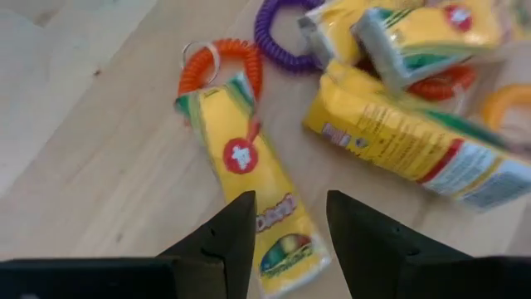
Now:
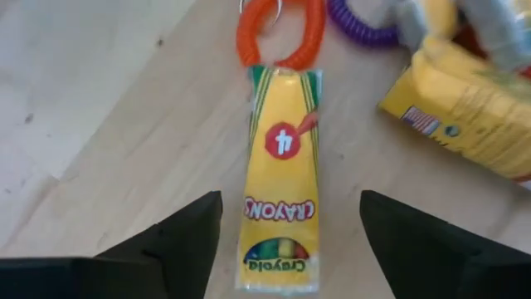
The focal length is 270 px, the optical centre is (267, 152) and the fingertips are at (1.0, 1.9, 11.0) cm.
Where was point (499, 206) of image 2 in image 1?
[415, 205]
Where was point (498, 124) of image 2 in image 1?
[394, 135]
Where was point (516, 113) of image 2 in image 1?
[406, 124]
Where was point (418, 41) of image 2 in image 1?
[326, 65]
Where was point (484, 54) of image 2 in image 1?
[379, 77]
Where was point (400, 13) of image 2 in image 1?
[313, 43]
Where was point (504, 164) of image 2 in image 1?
[406, 168]
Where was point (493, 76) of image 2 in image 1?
[386, 95]
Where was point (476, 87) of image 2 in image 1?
[374, 104]
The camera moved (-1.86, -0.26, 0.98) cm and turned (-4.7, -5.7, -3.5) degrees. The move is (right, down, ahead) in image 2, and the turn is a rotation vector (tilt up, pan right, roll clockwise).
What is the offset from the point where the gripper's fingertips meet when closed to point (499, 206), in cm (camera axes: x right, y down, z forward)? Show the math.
In image 1: (415, 205)
Lens distortion: small
Without the rotation = (415, 205) rotated by (4.7, 5.7, 3.5) degrees = (446, 195)
Disparity in x = 446 - 499 = -53 px
Pixels from centre = 446 - 267 = 179 px
Depth = (focal length * move right - pixels from centre * move ahead) / disparity = (270 * (-1.86) - 179 * 0.98) / (-53) = (-502.2 - 175.42) / (-53) = -677.62 / (-53) = 12.8 cm
Right of the camera: about 11.2 cm
Down from the camera: about 2.6 cm
Offset = (right, down, depth) - fingertips = (11.2, 2.6, 12.8) - (1.0, 1.9, 11.0) = (10.2, 0.7, 1.8) cm
Would the fingertips close on that exact spot? no
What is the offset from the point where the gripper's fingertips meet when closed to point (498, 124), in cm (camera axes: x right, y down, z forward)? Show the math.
In image 1: (394, 135)
Lens distortion: small
Without the rotation = (394, 135) rotated by (4.7, 5.7, 3.5) degrees = (431, 120)
Disparity in x = 431 - 498 = -67 px
Pixels from centre = 431 - 267 = 164 px
Depth = (focal length * move right - pixels from centre * move ahead) / disparity = (270 * (-1.86) - 164 * 0.98) / (-67) = (-502.2 - 160.72) / (-67) = -662.92 / (-67) = 9.9 cm
Right of the camera = (x - centre x) * depth / focal length = (498 - 267) * 9.9 / 270 = 8.5 cm
Down from the camera = (y - centre y) * depth / focal length = (124 - 152) * 9.9 / 270 = -1.0 cm
Offset = (right, down, depth) - fingertips = (8.5, -1.0, 9.9) - (1.0, 1.9, 11.0) = (7.5, -2.9, -1.1) cm
Would the fingertips close on that exact spot? no
